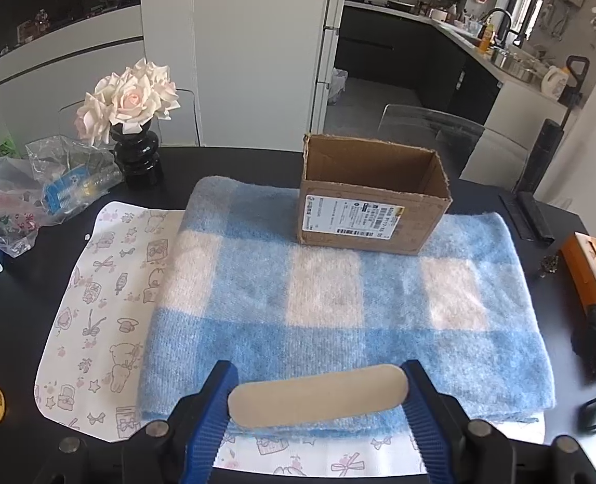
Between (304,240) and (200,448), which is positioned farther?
(304,240)

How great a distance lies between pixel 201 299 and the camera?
391 mm

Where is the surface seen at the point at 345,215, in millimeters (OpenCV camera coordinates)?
(62, -35, 415)

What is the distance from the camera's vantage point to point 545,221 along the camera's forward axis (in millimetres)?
584

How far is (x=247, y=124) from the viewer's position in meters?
1.685

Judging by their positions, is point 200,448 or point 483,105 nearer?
point 200,448

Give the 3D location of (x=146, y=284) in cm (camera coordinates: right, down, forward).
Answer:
(-21.9, 5.5, 42.1)

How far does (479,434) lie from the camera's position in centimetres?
6.5

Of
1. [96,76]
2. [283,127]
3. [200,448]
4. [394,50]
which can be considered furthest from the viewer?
[394,50]

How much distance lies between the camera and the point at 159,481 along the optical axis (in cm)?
5.3

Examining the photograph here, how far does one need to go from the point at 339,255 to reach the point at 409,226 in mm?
111

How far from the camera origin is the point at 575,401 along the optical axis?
1.112 ft

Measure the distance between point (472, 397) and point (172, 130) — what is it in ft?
5.833

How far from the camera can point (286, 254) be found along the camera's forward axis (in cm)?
45.4

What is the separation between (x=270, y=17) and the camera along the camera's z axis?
1216 mm

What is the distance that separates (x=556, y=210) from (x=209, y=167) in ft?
2.824

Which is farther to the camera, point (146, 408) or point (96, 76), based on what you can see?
point (96, 76)

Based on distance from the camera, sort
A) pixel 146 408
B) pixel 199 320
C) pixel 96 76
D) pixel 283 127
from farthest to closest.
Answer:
pixel 283 127, pixel 96 76, pixel 199 320, pixel 146 408

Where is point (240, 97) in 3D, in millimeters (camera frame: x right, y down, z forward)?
(-305, -768, 1551)

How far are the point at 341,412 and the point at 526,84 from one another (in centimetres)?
190.5

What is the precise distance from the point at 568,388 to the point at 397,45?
308.8cm

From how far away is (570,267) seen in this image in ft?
1.676

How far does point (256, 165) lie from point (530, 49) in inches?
89.60
